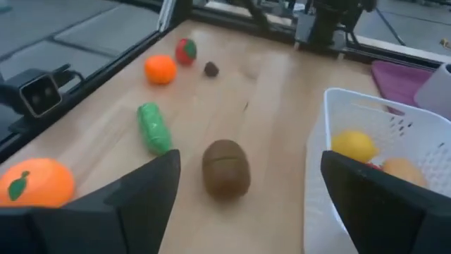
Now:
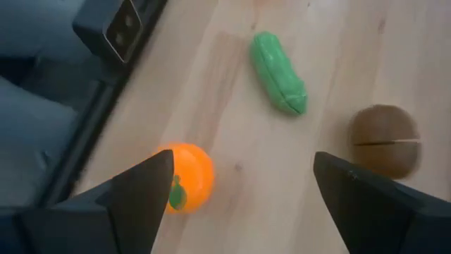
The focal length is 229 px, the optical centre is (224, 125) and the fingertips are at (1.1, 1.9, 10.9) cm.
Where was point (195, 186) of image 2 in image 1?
[39, 181]
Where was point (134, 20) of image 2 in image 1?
[54, 92]
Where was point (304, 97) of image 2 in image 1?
[165, 138]
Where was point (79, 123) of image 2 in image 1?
out of view
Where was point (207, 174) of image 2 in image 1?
[59, 179]
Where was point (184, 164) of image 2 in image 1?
[39, 166]
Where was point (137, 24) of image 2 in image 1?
[57, 96]
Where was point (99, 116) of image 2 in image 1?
[1, 150]
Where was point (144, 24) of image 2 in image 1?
[65, 100]
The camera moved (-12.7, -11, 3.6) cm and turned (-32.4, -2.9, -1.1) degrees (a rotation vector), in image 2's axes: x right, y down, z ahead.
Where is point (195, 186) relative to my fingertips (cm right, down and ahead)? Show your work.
In image 1: (39, 181)
Lens distortion: small
Without the rotation = (39, 181) rotated by (32.4, 2.9, 1.1) degrees = (53, 44)
Parallax in x = 53 - 195 = -142 px
Pixels from centre = 53 - 224 = -171 px
Depth = (focal length * move right - pixels from centre * move ahead) / parallax = (229 * (-12.7) - (-171) * 3.6) / (-142) = (-2908.3 - (-615.6)) / (-142) = -2292.7 / (-142) = 16.1 cm
Right of the camera = (x - centre x) * depth / focal length = (195 - 224) * 16.1 / 229 = -2.0 cm
Down from the camera = (y - centre y) * depth / focal length = (186 - 125) * 16.1 / 229 = 4.3 cm
From the fingertips = (right, down, depth) - fingertips = (-2.0, 4.3, 16.1) - (1.1, 1.9, 10.9) = (-3.1, 2.4, 5.2) cm
Between the fingers? no
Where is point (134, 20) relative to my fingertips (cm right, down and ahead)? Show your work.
In image 1: (54, 92)
Lens distortion: small
Without the rotation = (54, 92) rotated by (32.4, 2.9, 1.1) degrees = (27, -70)
Parallax in x = 27 - 134 = -107 px
Pixels from centre = 27 - 224 = -197 px
Depth = (focal length * move right - pixels from centre * move ahead) / parallax = (229 * (-12.7) - (-197) * 3.6) / (-107) = (-2908.3 - (-709.2)) / (-107) = -2199.1 / (-107) = 20.6 cm
Right of the camera = (x - centre x) * depth / focal length = (134 - 224) * 20.6 / 229 = -8.1 cm
Down from the camera = (y - centre y) * depth / focal length = (20 - 125) * 20.6 / 229 = -9.4 cm
From the fingertips = (right, down, depth) - fingertips = (-8.1, -9.4, 20.6) - (1.1, 1.9, 10.9) = (-9.2, -11.3, 9.7) cm
Between the fingers? no
